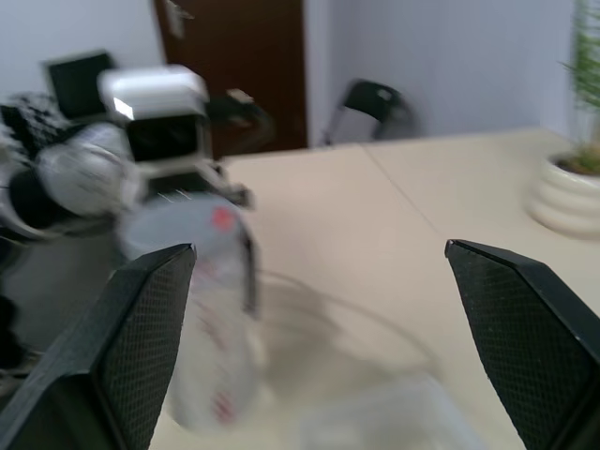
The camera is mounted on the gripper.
Query: What's the camera's distance to the point at (160, 371)? No need to be exact.
Result: 8 centimetres.
Query: Depth reading at the point at (139, 157)? No need to be exact.
Result: 21 centimetres.
Query: Length of the straight line joining the point at (173, 168) and the point at (160, 371)? No need to be exact.
Result: 16 centimetres.
Query: Range to the point at (583, 64)? No need to be exact.
Result: 41 centimetres.
Query: Give me the depth of the point at (325, 322). No need to be exact.
Result: 35 centimetres.
